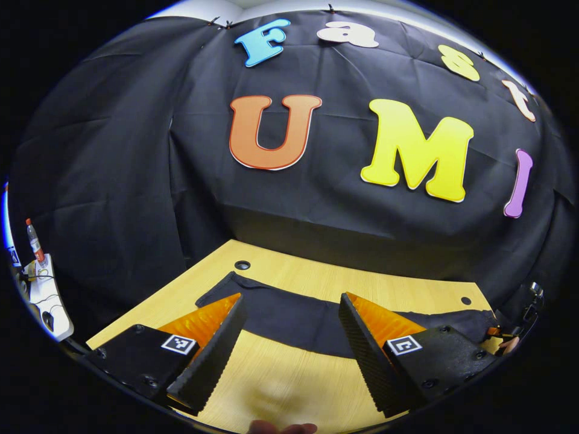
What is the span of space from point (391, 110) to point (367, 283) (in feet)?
2.02

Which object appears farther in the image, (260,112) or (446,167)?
(260,112)

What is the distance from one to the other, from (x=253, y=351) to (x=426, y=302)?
0.53m

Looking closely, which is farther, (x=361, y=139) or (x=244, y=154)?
(x=244, y=154)

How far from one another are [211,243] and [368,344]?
845 mm

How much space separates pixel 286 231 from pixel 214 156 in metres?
0.41

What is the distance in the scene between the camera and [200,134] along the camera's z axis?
618 mm

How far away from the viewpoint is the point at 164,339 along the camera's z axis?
0.201ft

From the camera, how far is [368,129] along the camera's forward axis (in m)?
0.47

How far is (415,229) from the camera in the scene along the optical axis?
0.50 m

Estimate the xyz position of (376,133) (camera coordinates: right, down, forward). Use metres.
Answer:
(0.242, -0.271, 0.460)

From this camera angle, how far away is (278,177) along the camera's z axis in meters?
0.60

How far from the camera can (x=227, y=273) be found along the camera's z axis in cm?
57.5

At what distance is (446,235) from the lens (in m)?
0.46

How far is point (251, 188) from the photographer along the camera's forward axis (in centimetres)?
64.1

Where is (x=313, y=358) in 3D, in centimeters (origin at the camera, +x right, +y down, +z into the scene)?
(4.6, 33.2, 29.3)

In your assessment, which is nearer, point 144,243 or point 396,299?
point 396,299
